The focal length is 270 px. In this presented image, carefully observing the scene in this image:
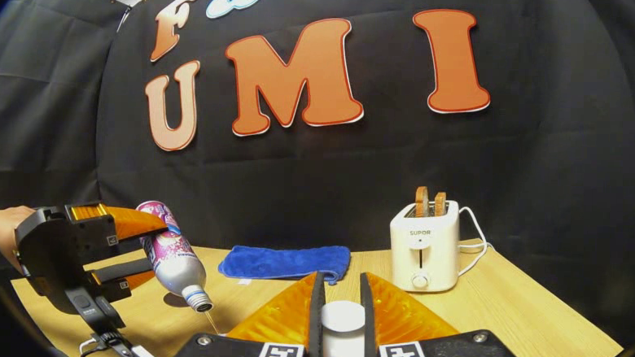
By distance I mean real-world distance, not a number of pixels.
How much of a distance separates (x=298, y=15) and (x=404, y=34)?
0.30m

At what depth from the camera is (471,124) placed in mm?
519

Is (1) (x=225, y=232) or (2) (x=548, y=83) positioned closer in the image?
(2) (x=548, y=83)

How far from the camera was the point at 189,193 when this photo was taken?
0.78 meters

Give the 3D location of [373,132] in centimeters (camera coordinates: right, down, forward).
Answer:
(13.2, -12.2, 59.8)

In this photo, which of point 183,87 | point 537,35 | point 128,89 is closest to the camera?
point 537,35

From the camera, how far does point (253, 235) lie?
75.2cm

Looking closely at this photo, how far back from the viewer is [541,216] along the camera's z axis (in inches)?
18.83

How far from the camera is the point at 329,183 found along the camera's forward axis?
655 millimetres

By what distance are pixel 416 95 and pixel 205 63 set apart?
2.088ft

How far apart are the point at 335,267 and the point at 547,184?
0.58 m

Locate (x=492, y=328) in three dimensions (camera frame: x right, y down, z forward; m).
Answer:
(0.245, 0.260, 0.253)

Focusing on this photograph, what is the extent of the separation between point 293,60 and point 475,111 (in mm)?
478

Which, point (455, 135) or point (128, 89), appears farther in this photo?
point (128, 89)

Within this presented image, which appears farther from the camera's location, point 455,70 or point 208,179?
point 208,179

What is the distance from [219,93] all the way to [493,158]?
0.77 metres

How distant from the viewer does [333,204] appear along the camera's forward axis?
0.67 m

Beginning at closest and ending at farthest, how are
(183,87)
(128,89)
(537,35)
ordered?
(537,35)
(183,87)
(128,89)

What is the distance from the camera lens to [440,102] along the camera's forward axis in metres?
0.53

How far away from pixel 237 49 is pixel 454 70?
0.60 meters

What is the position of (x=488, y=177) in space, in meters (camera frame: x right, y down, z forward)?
(0.413, 0.005, 0.537)

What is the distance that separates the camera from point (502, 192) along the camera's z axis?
52.9 centimetres

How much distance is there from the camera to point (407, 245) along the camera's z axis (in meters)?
0.42
